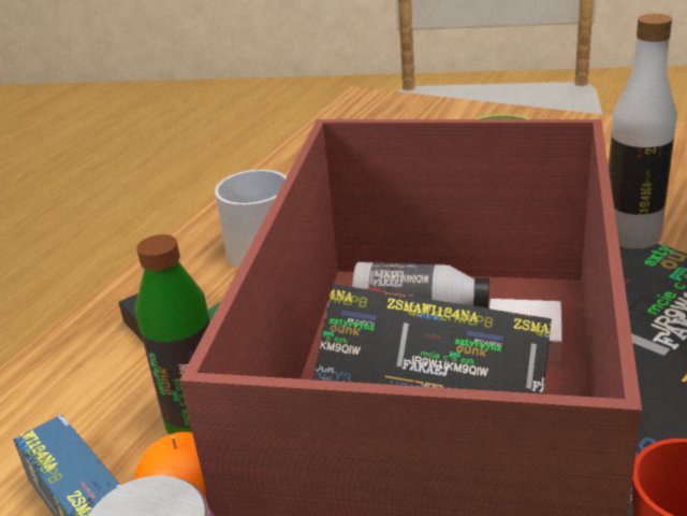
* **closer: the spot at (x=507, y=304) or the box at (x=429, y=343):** The box at (x=429, y=343)
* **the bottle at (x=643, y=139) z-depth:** 0.84 m
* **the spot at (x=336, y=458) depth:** 0.53 m
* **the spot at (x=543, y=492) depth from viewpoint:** 0.51 m
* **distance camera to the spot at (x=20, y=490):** 0.69 m
